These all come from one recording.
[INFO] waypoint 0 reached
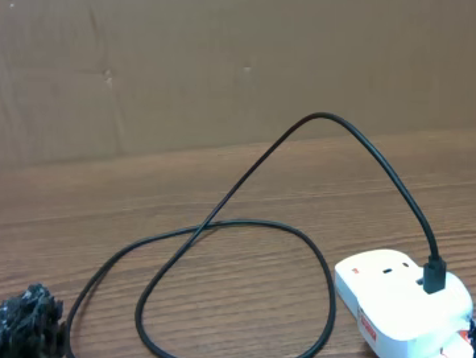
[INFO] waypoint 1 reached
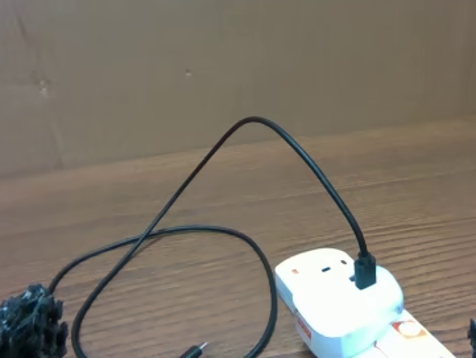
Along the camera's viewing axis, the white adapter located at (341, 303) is 10.6 in out.
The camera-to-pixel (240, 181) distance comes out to 21.2 in.
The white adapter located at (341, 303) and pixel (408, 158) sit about 13.2 in from each other.
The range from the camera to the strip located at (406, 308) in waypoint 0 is 10.2 in.
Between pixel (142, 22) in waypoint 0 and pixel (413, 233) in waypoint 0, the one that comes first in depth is pixel (413, 233) in waypoint 0.
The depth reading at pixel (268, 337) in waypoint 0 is 12.8 in.
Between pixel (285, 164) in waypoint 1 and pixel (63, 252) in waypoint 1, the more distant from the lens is pixel (285, 164) in waypoint 1.
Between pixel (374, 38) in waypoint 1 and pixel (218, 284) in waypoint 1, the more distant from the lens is pixel (374, 38) in waypoint 1.
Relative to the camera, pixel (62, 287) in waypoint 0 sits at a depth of 16.0 in.
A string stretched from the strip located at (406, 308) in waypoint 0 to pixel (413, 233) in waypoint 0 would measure 6.8 in.
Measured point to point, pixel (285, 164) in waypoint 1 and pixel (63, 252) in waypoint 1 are 11.0 in apart.
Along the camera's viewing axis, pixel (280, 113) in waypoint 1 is 24.7 in out.
